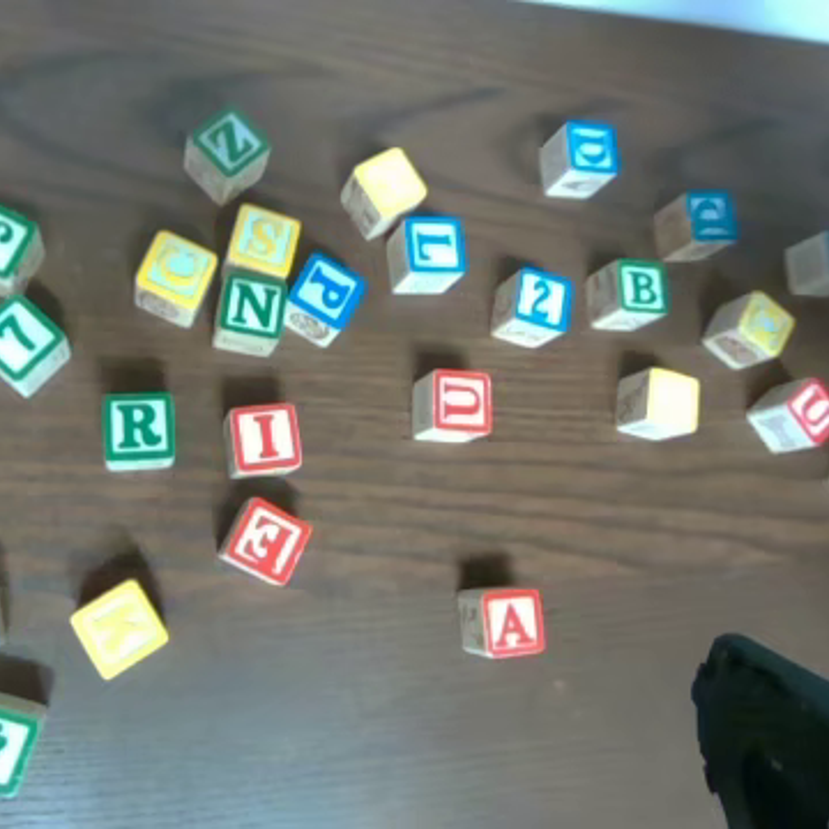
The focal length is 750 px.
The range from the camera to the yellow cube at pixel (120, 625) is 30.9 cm.
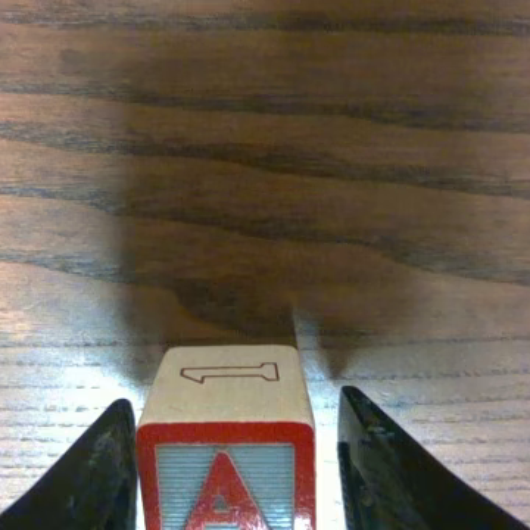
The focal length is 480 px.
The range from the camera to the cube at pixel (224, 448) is 7.7 cm.
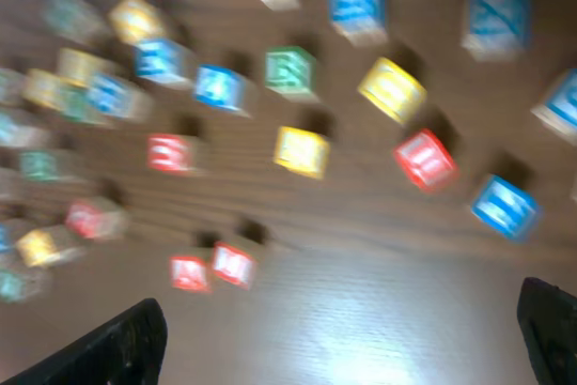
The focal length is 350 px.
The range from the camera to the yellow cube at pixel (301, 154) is 26.8 cm.
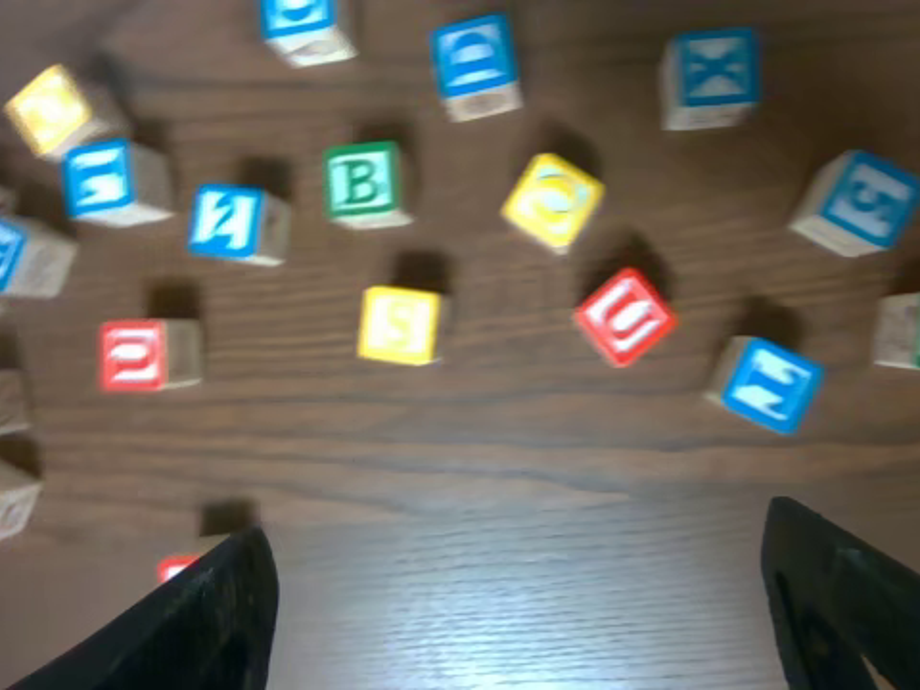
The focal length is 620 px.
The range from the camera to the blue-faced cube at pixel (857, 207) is 24.1 cm.
